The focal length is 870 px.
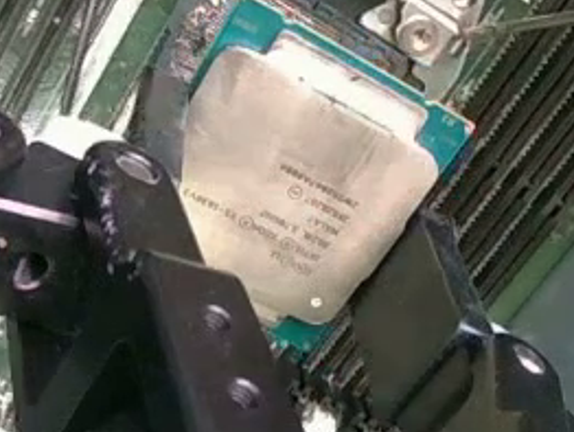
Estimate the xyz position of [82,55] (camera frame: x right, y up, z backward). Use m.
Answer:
(-0.046, 0.036, -0.194)

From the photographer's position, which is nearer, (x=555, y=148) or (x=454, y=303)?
(x=454, y=303)

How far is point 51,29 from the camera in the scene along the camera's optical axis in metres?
0.190

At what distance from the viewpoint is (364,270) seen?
0.511 feet

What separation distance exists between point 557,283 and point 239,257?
110 mm

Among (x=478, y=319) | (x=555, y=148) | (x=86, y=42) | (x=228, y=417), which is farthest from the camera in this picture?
(x=555, y=148)

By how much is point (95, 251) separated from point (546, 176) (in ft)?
0.474

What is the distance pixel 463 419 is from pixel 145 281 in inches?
2.05

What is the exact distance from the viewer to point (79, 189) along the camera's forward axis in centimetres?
11.2

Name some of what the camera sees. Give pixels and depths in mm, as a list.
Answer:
- cpu [310, 180]: 146 mm

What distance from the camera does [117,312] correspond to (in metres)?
0.091

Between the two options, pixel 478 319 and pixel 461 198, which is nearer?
pixel 478 319

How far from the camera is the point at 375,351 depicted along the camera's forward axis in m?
0.146

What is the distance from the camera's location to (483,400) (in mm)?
116

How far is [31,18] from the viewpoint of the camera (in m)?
0.189

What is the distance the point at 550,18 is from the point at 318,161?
72mm

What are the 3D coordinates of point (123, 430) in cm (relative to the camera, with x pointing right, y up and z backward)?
(-1.5, -2.0, -7.8)

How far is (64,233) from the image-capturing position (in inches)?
4.21
